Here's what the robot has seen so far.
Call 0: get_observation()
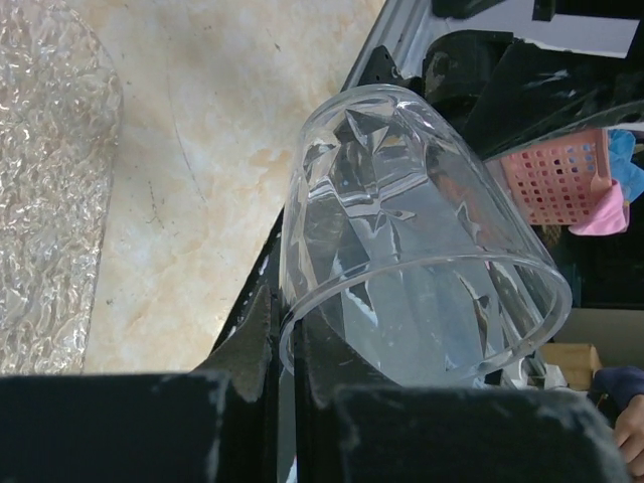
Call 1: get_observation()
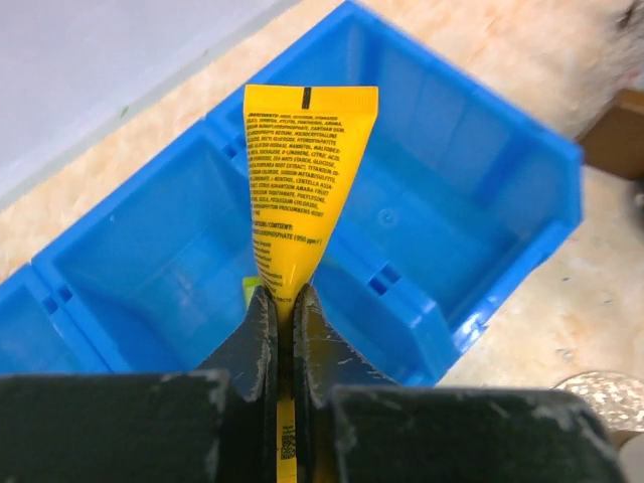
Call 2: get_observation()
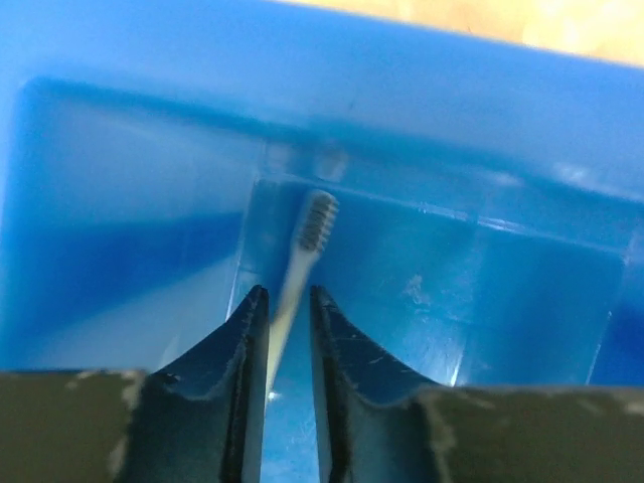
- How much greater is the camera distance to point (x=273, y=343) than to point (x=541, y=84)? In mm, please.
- By about 92 millimetres.
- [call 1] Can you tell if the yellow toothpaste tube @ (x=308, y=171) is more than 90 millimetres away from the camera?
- Yes
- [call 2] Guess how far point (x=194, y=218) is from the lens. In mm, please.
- It's about 118 millimetres away.
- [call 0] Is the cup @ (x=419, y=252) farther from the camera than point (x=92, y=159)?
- No
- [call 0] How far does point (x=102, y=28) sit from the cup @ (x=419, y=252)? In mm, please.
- About 257 millimetres, straight-line.
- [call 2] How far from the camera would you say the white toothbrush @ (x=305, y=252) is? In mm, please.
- 151 millimetres, roughly.
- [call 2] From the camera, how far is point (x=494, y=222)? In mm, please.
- Around 149 millimetres.
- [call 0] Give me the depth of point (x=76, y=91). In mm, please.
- Roughly 241 millimetres.
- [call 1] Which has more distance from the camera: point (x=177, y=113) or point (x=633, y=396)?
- The farther one is point (x=177, y=113).
